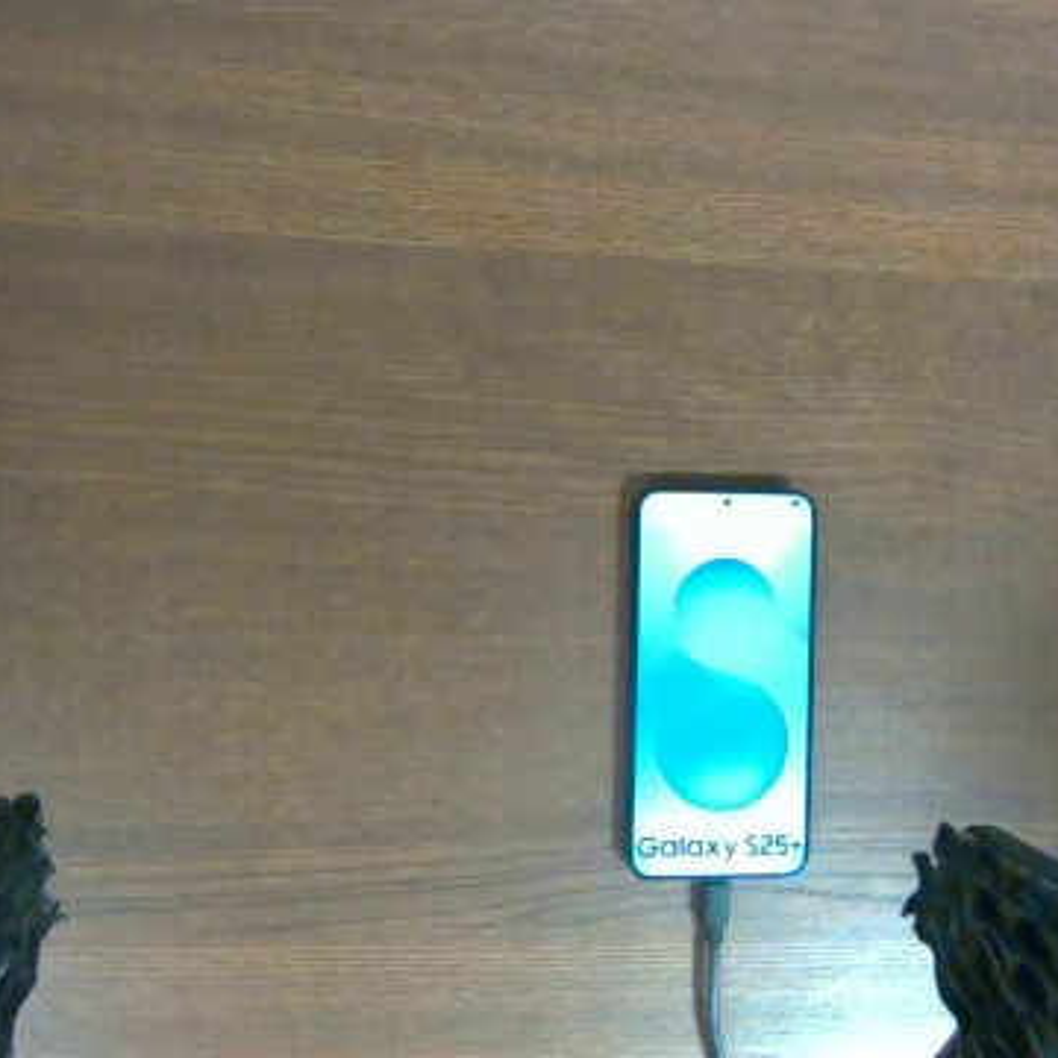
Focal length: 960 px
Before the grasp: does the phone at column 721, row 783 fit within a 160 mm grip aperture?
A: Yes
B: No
A
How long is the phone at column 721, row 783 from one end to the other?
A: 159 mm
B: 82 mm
A
